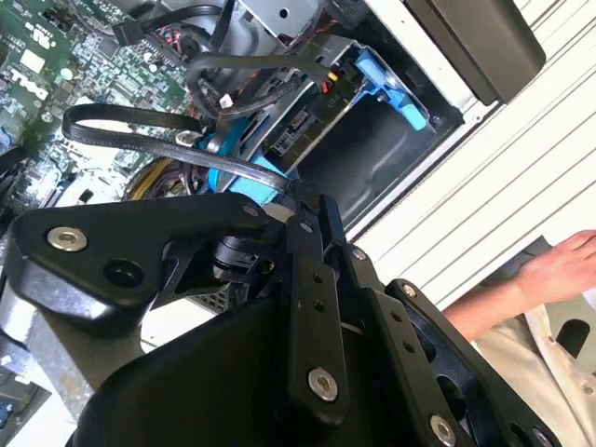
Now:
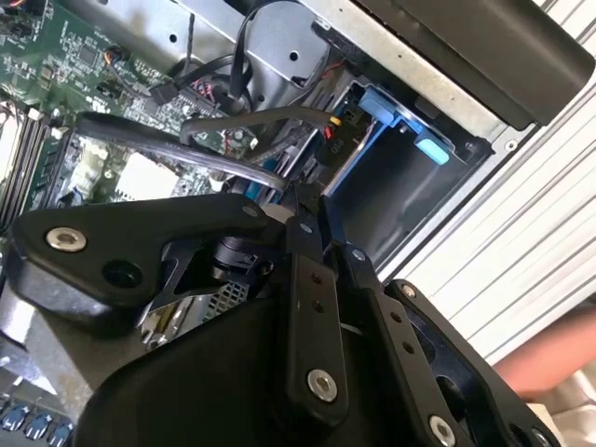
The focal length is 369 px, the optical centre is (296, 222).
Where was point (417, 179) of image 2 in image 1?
[384, 147]
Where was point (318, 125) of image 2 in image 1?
[317, 78]
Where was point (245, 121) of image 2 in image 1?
[245, 65]
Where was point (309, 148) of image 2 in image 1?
[297, 104]
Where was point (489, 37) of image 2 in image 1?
[476, 18]
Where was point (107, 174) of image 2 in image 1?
[45, 117]
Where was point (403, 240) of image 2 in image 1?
[375, 198]
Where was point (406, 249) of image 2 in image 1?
[379, 205]
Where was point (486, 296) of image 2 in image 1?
[412, 270]
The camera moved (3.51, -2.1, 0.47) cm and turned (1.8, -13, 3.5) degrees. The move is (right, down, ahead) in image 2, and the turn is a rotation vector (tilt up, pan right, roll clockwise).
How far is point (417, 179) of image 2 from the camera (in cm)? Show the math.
Same point in image 1: (384, 147)
Lens distortion: small
With the camera's turn undone = (384, 147) rotated by (-1.8, 13, -3.5) degrees = (473, 145)
Shift in x = 473 - 417 = 56 px
Pixels from centre = 473 - 296 = 177 px
Depth = (focal length * move right - pixels from centre * move ahead) / shift = (369 * 3.51 - 177 * 0.47) / 56 = (1295.19 - 83.19) / 56 = 1212 / 56 = 21.6 cm
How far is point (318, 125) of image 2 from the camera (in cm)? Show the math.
Same point in image 1: (317, 78)
Lens distortion: small
With the camera's turn undone = (317, 78) rotated by (-1.8, 13, -3.5) degrees = (394, 83)
Shift in x = 394 - 318 = 76 px
Pixels from centre = 394 - 296 = 98 px
Depth = (focal length * move right - pixels from centre * move ahead) / shift = (369 * 3.51 - 98 * 0.47) / 76 = (1295.19 - 46.06) / 76 = 1249.13 / 76 = 16.4 cm
